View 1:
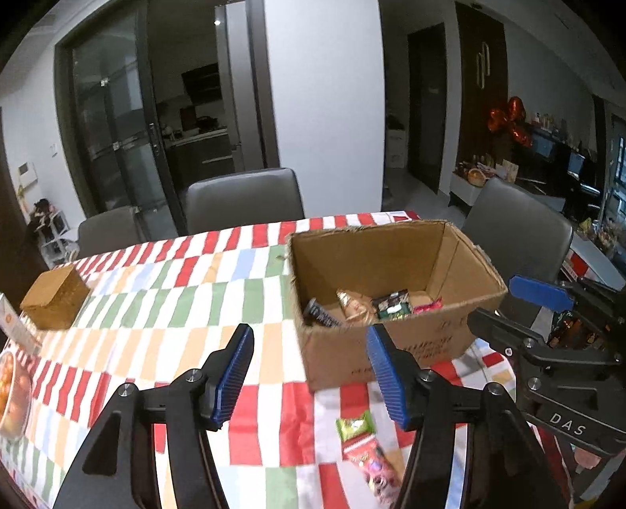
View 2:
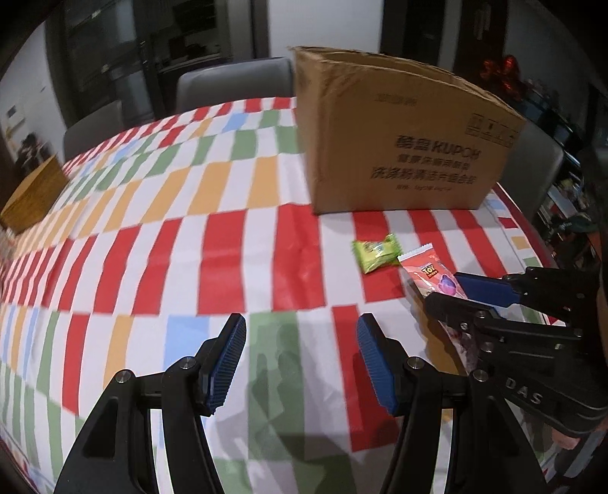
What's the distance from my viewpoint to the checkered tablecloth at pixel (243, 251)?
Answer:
About 8.1 inches
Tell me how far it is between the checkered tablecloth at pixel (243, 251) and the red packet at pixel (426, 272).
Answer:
About 6.0 inches
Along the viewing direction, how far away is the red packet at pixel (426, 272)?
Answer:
About 5.8 inches
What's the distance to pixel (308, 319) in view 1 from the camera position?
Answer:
About 14.2 inches
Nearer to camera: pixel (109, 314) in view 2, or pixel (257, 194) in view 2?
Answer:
Pixel (109, 314) in view 2
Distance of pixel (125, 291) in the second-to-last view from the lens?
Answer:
About 17.9 inches
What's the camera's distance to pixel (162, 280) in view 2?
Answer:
About 7.4 inches
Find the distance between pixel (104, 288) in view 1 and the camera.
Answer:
About 18.3 inches
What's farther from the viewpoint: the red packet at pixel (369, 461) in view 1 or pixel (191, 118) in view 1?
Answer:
Pixel (191, 118) in view 1
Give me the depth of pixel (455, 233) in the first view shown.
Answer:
About 11.7 inches
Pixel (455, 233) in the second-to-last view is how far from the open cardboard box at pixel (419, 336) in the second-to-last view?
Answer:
About 6.6 inches
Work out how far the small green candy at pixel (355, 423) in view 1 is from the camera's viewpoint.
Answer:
About 9.0 inches
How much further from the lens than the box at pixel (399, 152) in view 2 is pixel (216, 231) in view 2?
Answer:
About 1.9 inches
